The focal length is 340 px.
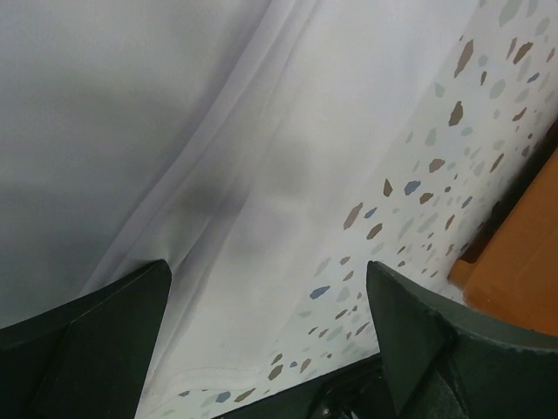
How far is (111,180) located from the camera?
0.117 m

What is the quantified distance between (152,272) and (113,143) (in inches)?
1.95

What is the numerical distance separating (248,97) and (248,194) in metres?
0.045

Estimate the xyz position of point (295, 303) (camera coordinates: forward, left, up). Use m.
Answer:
(0.239, -0.007, -0.064)

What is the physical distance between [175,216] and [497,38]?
21.9 centimetres

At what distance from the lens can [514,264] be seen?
1.212ft

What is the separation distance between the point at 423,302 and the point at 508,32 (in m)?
0.209

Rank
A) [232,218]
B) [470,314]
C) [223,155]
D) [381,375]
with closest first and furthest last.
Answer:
[470,314]
[223,155]
[232,218]
[381,375]

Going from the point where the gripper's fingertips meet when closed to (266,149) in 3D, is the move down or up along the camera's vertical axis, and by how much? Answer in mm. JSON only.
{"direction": "up", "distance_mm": 52}

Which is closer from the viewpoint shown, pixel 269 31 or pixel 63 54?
pixel 63 54

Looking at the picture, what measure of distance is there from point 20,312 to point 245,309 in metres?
0.113

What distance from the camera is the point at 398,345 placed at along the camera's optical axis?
109mm

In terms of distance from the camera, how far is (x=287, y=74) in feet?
0.444

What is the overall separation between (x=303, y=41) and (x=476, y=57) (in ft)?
0.448

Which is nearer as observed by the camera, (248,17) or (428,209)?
(248,17)

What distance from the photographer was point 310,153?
6.59 inches

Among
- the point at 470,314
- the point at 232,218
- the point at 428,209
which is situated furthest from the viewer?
the point at 428,209

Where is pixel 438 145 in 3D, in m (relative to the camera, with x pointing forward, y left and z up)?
(0.238, -0.108, 0.047)

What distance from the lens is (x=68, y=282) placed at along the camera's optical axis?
0.128 meters

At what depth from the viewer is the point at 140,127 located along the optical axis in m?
0.113

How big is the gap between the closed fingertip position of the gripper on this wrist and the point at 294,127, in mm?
64

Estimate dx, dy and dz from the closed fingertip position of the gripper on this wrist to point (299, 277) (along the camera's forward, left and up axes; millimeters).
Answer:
(74, -18, -18)

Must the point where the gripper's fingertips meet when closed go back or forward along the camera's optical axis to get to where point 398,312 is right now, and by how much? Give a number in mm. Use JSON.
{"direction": "back", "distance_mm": 40}

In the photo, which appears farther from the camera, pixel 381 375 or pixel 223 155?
pixel 381 375

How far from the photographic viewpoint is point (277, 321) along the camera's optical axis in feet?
0.779

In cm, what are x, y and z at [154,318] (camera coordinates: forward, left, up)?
(13.1, 5.0, -4.1)

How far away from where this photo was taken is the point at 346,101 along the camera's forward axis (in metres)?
0.163
